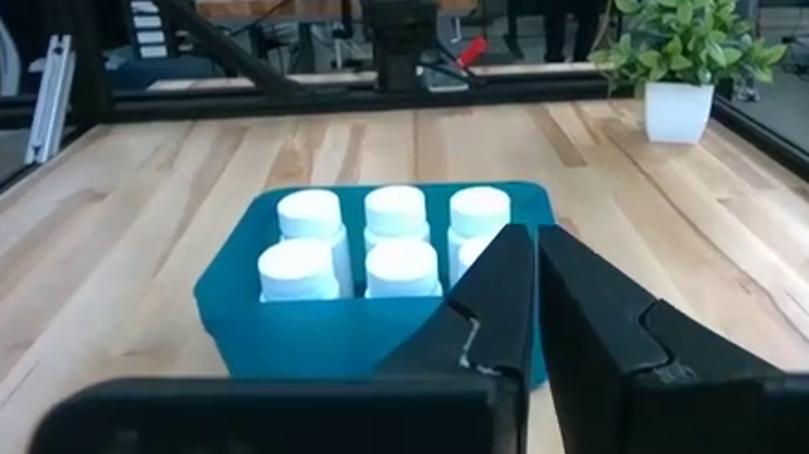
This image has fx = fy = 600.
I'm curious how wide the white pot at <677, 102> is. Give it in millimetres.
roughly 62 mm

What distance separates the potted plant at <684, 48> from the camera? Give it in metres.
roughly 0.582 m

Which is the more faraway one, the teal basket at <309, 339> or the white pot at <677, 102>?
the white pot

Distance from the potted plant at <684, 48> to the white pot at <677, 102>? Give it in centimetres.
roughly 5.5 cm

